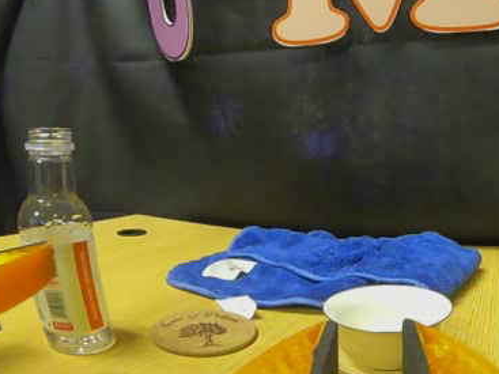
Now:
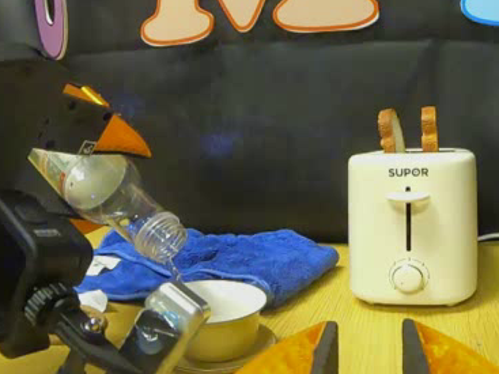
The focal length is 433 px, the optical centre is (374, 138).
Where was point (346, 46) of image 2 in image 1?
[485, 47]
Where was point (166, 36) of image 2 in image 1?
[300, 36]
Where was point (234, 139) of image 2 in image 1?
[373, 140]
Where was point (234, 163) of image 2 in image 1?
[373, 164]
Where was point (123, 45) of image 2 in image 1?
[251, 46]
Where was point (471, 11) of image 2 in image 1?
out of view
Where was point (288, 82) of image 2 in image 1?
[430, 82]
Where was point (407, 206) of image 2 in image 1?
out of view
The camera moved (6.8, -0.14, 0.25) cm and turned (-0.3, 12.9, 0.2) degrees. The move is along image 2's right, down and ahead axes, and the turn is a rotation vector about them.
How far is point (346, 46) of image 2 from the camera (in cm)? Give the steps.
Match in image 1: (485, 47)
Lens distortion: too large to triangulate
Depth by eye ≈ 62.8 cm
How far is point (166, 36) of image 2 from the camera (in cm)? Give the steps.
Match in image 1: (300, 36)
Lens distortion: too large to triangulate
Depth by eye ≈ 62.9 cm
